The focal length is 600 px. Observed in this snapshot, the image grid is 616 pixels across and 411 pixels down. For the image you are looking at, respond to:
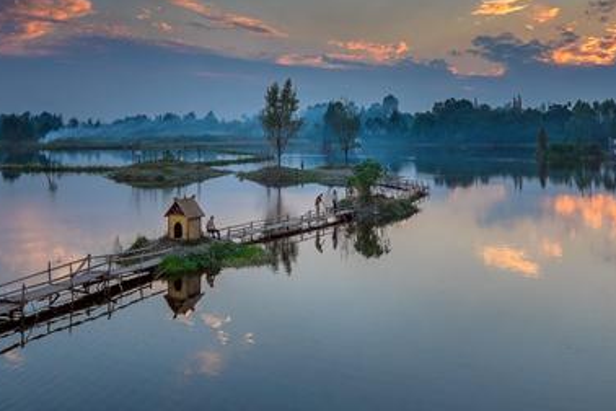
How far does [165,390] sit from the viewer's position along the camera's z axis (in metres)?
22.9

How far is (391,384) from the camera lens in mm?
23109

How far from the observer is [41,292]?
1300 inches

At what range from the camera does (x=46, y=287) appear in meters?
34.2

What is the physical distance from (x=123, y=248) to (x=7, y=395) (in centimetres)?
2528

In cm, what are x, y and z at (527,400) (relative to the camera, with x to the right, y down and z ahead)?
(787, 695, 2158)

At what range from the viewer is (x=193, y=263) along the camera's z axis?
41.8 m

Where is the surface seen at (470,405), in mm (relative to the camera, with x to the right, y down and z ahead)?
(5705, 6972, 21226)

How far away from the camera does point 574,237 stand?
5162 cm

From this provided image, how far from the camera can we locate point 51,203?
255 ft

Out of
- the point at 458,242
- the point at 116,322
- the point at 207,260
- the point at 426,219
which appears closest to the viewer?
the point at 116,322

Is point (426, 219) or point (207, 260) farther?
point (426, 219)

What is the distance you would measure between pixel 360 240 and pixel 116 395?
33020 mm

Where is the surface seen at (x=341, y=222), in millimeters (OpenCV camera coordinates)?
(3603, 1779, 63567)

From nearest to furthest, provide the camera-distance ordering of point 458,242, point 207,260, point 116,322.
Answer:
point 116,322
point 207,260
point 458,242

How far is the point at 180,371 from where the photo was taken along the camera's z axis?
80.7 ft

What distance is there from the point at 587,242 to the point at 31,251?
44391mm

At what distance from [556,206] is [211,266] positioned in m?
47.9

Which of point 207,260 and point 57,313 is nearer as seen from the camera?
point 57,313

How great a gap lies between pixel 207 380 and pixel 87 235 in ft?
111

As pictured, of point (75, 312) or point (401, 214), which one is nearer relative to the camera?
point (75, 312)

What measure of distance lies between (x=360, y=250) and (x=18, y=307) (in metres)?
26.0

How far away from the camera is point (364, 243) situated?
5164 centimetres
